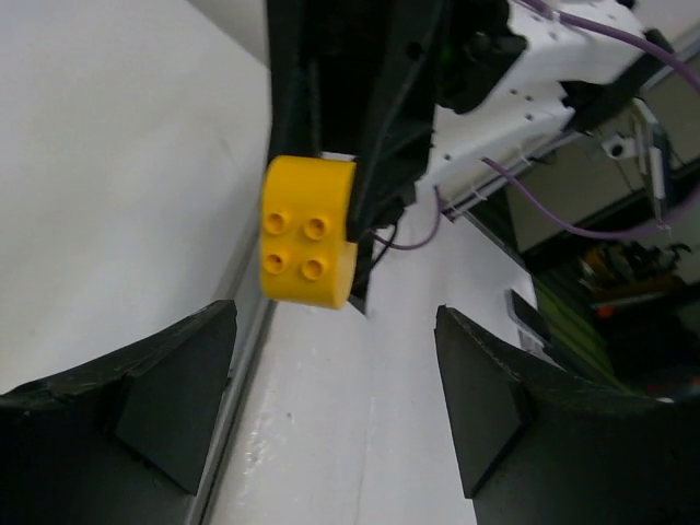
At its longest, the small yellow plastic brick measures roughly 5.8 cm.
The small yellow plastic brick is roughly 3.3 cm across.
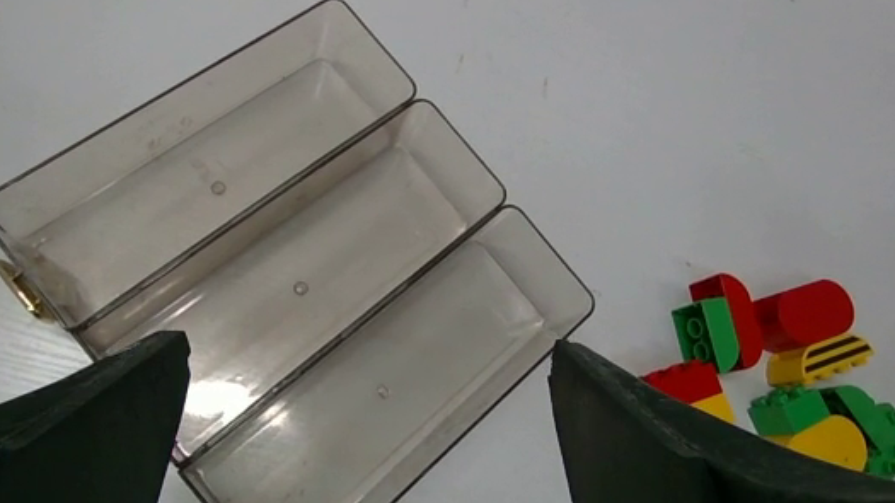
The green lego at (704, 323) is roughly 3.5 cm across.
